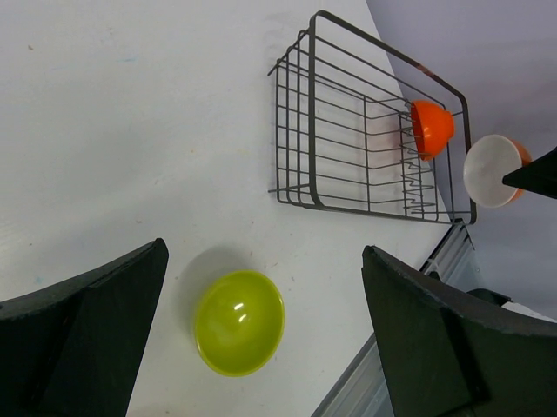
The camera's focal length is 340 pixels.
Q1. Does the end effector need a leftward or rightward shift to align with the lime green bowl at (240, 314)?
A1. left

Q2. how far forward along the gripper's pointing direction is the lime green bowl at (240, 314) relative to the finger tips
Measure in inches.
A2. 3.2

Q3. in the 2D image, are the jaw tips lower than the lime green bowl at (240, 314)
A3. no

